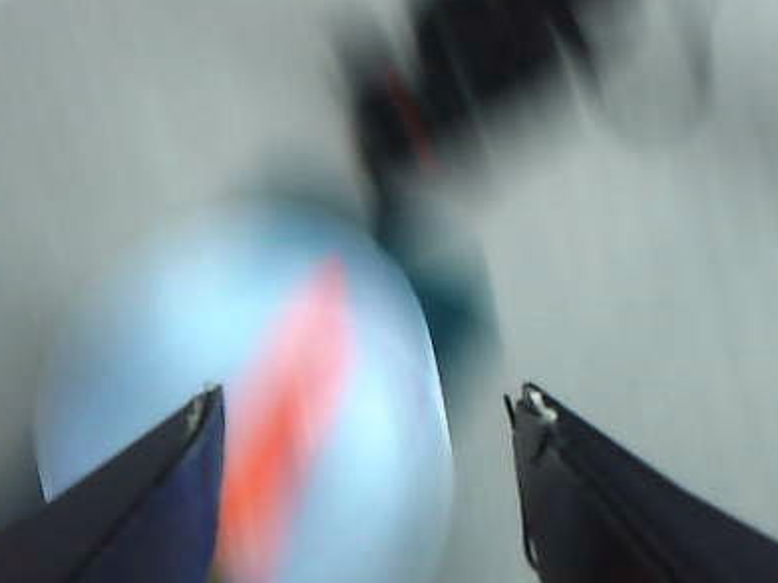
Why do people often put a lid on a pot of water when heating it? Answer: A lid keeps the heat in, so the water boils sooner.
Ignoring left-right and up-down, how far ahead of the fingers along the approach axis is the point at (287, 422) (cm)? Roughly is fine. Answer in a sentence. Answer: In the pointing direction, the distance still to close between the jaws and the point at (287, 422) is 29 cm.
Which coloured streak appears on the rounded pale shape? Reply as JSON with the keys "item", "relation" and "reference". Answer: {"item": "red-orange streak", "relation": "on", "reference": "rounded pale blue-white shape"}
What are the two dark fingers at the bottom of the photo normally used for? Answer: They are normally used for gripping and picking up objects.
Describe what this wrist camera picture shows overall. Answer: The picture is very blurry, with a rounded, pale blue-white shape on the left that has a red-orange streak across it. Two dark gripper fingers reach in from the bottom corners, and there is a blurred black object near the top. The background is a plain pale grey.
